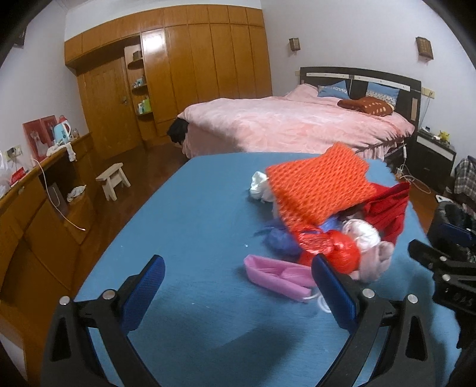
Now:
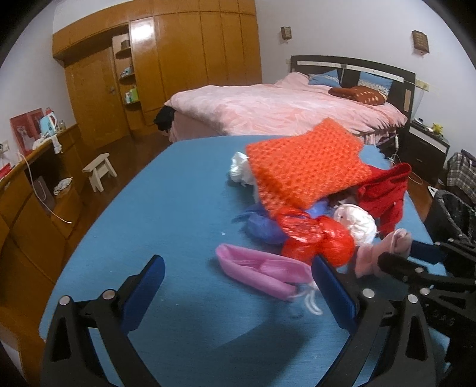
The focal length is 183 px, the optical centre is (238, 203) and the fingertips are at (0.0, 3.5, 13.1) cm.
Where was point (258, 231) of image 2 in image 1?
[278, 244]
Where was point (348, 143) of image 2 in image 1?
[356, 164]
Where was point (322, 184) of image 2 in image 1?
[333, 203]
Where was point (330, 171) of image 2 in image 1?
[339, 191]
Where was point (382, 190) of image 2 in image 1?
[385, 206]
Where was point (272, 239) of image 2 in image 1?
[290, 250]
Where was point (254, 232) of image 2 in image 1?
[274, 245]
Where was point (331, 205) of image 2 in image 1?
[341, 220]
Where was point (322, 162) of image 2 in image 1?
[332, 183]
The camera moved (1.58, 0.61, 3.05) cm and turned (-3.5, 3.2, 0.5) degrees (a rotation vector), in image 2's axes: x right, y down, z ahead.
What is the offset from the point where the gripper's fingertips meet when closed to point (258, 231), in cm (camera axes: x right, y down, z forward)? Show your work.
Match in image 1: (278, 244)
Lens distortion: small
Without the rotation = (278, 244) rotated by (3.5, -3.2, -0.5) degrees = (267, 232)
Parallax in x = 267 - 258 = 9 px, too small to triangulate
Depth by eye: about 18.7 cm
Right of the camera = (x - centre x) * depth / focal length = (258 - 238) * 18.7 / 183 = 2.0 cm
Down from the camera = (y - centre y) * depth / focal length = (231 - 203) * 18.7 / 183 = 2.9 cm
Offset = (right, down, depth) - fingertips = (2.0, 2.9, 18.7) - (0.0, 3.5, 13.1) = (2.0, -0.6, 5.6) cm
Between the fingers? no
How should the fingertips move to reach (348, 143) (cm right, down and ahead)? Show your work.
Match in image 1: (356, 164)
Lens distortion: too large to triangulate
Depth by eye: about 18.7 cm
Right of the camera: about 13.6 cm
Down from the camera: about -7.4 cm
Offset = (right, down, depth) - fingertips = (13.6, -7.4, 18.7) - (0.0, 3.5, 13.1) = (13.6, -10.9, 5.6) cm
Between the fingers? no
